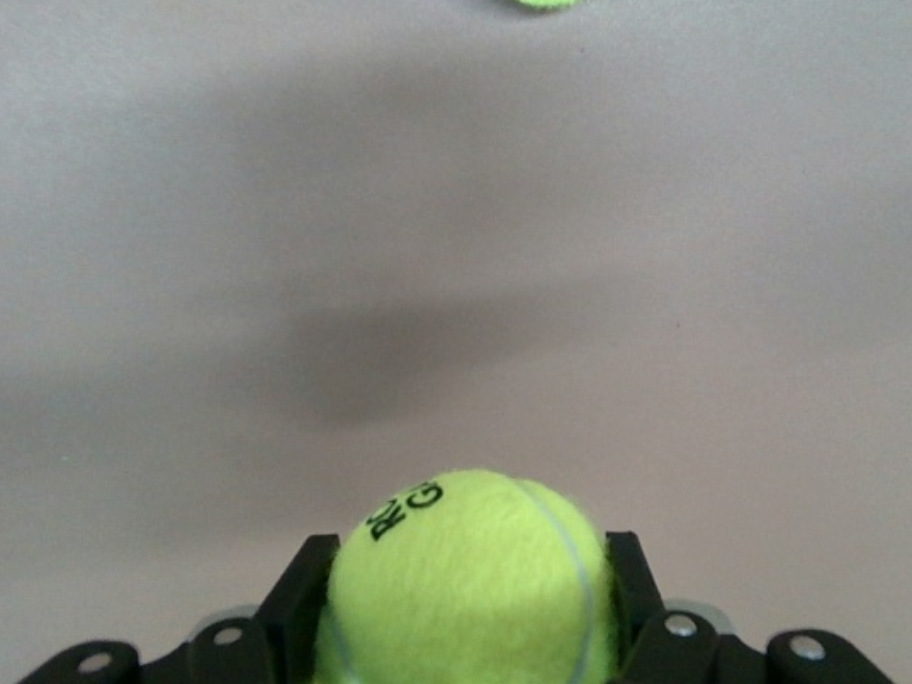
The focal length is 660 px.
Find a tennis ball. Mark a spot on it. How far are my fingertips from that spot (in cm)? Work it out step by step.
Where the fingertips would meet: at (472, 559), depth ≈ 16.4 cm
Tennis ball: at (464, 591), depth ≈ 11.4 cm
Ahead = object depth − fingertip depth = 11.4 − 16.4 = -5.0 cm
Right of the fingertips ≈ 0.2 cm
Down from the fingertips ≈ -1.2 cm
Total distance = √(ahead² + right² + down²) = √((-5.0)² + 0.2² + (-1.2)²) = 5.1 cm
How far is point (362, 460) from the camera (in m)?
0.366
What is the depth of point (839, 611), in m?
0.407
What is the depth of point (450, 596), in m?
0.114
